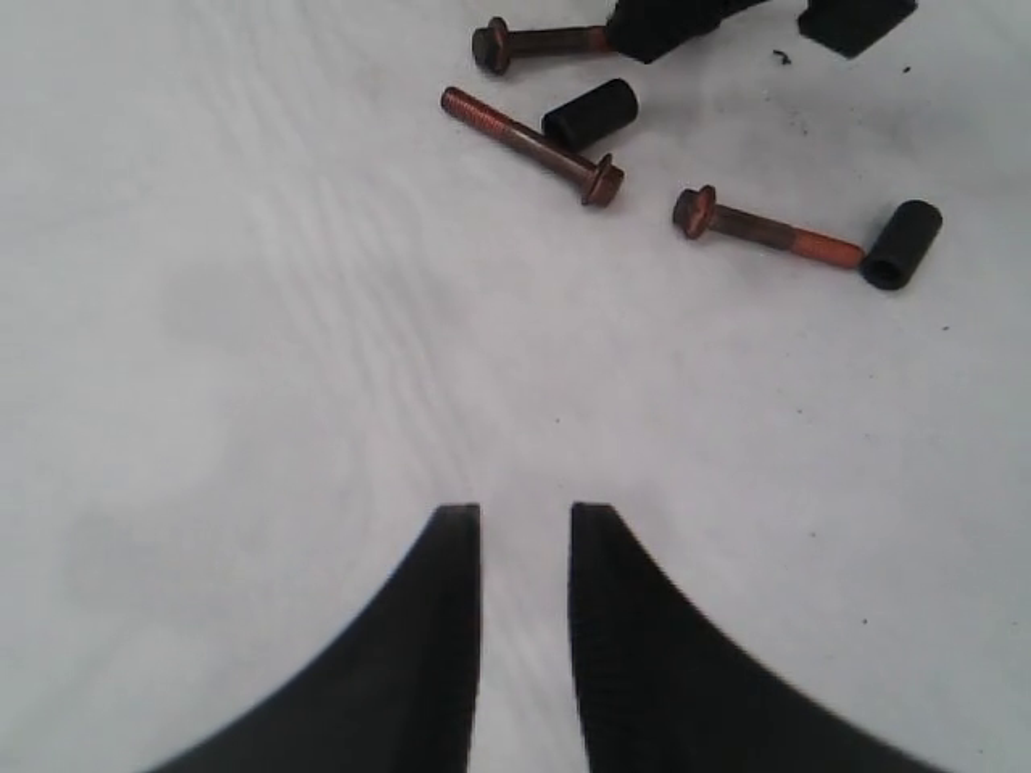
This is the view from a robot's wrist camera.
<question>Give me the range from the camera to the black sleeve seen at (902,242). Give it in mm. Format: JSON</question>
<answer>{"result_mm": 295}</answer>
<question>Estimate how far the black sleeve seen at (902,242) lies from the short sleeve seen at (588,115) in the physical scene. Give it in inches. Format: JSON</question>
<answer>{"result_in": 4.9}</answer>
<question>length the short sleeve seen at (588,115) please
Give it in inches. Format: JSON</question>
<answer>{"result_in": 1.4}</answer>
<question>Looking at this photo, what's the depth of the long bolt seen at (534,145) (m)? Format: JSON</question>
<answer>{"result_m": 0.286}</answer>
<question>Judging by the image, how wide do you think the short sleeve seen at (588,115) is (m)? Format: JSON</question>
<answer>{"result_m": 0.018}</answer>
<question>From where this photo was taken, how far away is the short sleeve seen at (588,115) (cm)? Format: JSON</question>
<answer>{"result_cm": 28.9}</answer>
